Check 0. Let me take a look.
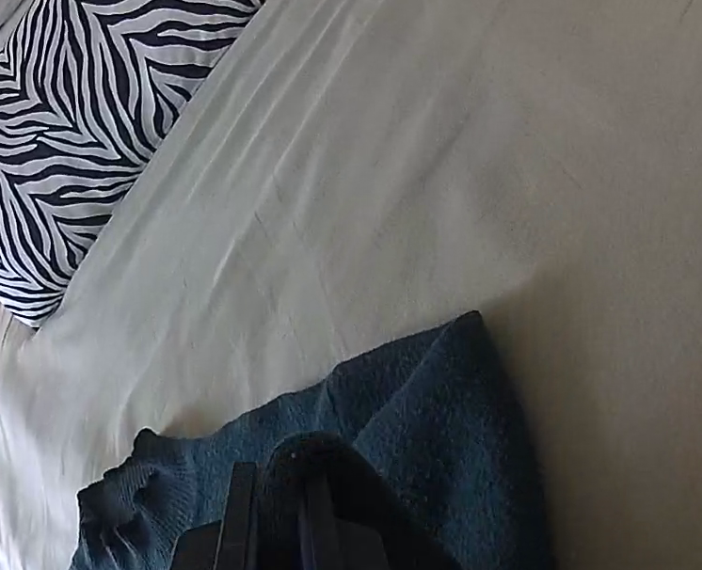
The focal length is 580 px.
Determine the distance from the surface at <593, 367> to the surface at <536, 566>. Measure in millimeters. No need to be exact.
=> 58
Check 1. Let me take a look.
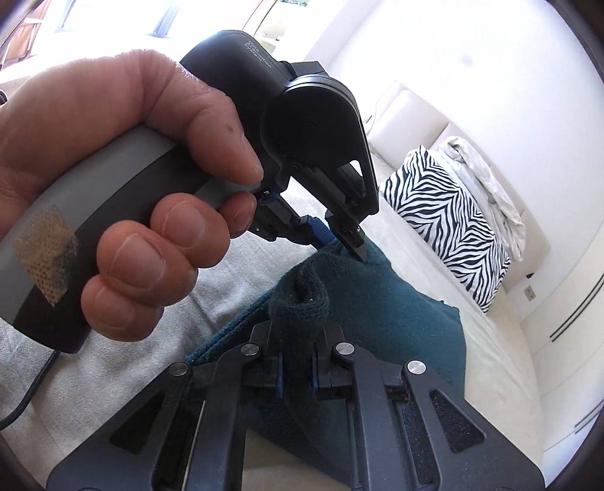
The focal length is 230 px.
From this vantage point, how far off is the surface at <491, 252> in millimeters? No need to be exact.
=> 587
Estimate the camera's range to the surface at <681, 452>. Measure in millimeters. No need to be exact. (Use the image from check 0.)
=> 128
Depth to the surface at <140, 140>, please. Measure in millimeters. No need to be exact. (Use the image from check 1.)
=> 61
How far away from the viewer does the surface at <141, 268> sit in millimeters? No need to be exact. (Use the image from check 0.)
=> 458
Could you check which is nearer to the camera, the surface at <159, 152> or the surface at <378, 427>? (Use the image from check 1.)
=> surface at <378, 427>
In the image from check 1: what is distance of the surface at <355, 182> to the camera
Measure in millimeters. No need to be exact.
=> 141
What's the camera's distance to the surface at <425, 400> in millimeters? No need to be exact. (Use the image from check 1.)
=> 47
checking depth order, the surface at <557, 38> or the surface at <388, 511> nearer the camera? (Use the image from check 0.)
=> surface at <388, 511>
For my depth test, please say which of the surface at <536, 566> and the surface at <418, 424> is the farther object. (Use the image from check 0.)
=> surface at <418, 424>
